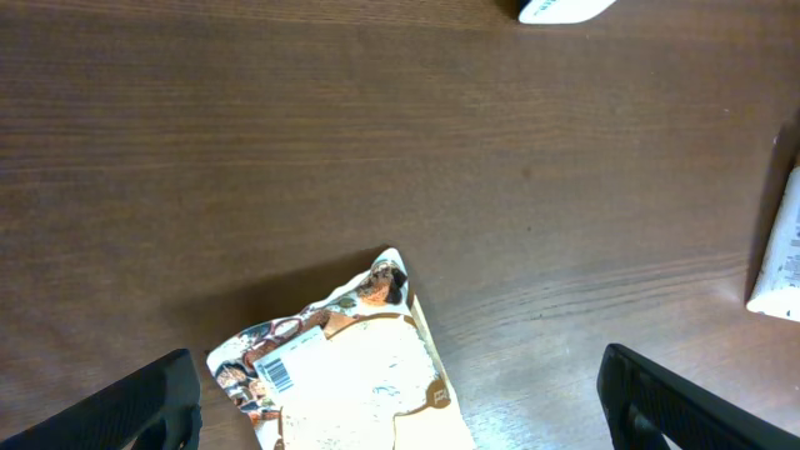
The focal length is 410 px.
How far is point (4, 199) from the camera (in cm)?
24.2
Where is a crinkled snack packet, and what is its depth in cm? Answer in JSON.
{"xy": [331, 374], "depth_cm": 28.9}
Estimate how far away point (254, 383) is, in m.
0.269
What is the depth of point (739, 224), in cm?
48.0
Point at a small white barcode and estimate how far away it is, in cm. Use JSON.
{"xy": [276, 369], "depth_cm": 27.1}
